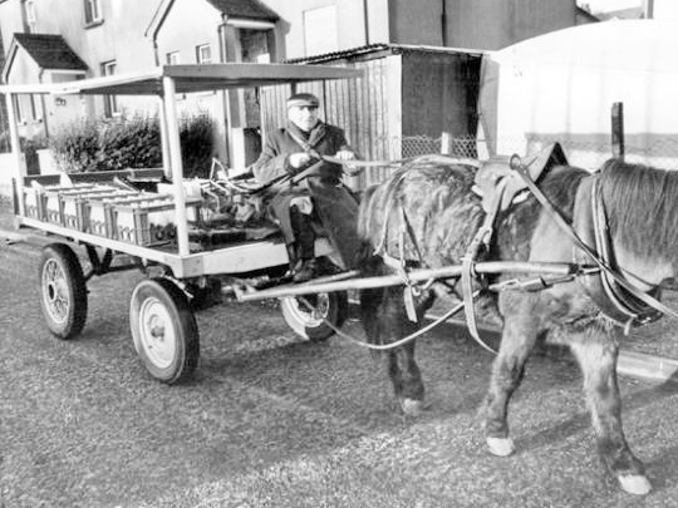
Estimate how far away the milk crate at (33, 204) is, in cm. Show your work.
Opposite edges: (35, 187), (35, 218)
Physical size: about 28.8 cm
Apparent size = 218 - 187 = 31 px
Focal length: about 680 px
Depth = focal length * physical size / apparent size = 680 * 28.8 / 31 = 631.7 cm
